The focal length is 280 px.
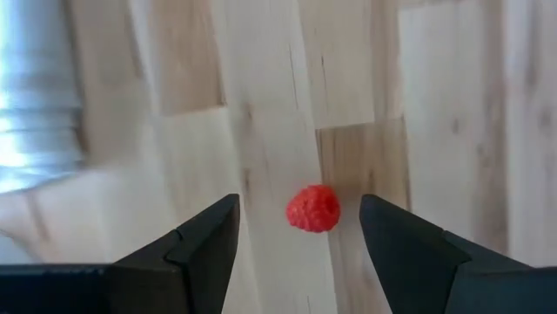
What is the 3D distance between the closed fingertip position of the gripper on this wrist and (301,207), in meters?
0.03

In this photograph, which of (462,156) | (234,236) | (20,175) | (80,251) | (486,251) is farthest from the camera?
(80,251)

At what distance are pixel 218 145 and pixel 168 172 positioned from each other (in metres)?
0.03

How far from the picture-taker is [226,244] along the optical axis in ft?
0.28

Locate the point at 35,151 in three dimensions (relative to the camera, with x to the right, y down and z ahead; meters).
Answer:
(-0.126, -0.004, 0.143)

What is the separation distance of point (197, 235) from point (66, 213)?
0.16 meters

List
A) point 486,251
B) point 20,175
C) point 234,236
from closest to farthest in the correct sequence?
point 486,251 → point 234,236 → point 20,175

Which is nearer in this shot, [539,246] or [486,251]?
[486,251]

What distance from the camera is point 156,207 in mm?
165

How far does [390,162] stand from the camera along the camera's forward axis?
14.1cm

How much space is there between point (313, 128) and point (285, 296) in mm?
98

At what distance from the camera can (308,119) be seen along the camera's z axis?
5.64 inches

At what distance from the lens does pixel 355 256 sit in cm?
15.2

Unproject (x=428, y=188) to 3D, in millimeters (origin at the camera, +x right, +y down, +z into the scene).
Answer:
(74, 15, 140)

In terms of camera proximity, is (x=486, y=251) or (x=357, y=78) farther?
(x=357, y=78)

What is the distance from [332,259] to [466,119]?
0.10 m

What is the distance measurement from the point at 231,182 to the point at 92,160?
86mm

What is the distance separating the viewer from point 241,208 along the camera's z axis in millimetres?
157

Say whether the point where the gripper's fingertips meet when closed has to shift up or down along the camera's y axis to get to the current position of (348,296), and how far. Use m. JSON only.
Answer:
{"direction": "down", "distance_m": 0.057}

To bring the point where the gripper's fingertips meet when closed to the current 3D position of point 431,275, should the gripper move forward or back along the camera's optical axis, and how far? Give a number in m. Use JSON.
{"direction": "back", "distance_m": 0.044}

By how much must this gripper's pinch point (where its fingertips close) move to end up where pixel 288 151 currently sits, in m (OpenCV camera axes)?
(-0.006, -0.023, 0.038)

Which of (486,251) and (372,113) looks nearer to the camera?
(486,251)

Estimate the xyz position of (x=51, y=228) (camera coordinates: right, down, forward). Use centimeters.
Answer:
(-14.7, 4.4, 18.0)

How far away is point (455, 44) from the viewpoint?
0.13 m

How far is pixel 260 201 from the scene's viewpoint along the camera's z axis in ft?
0.51

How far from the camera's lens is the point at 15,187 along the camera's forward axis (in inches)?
6.59

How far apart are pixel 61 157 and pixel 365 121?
0.16 m
